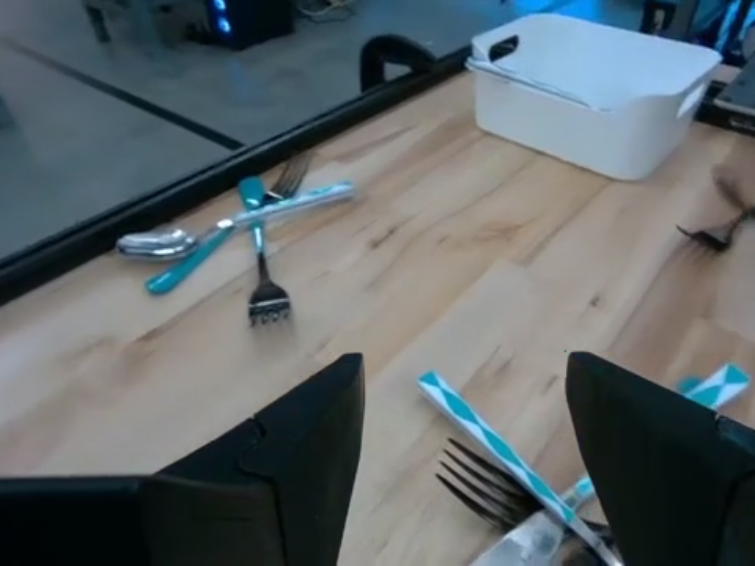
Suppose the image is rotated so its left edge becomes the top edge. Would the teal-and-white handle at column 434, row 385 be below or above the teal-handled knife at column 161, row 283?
Below
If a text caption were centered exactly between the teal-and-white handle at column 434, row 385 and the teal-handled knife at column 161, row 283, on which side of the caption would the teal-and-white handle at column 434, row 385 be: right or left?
Right
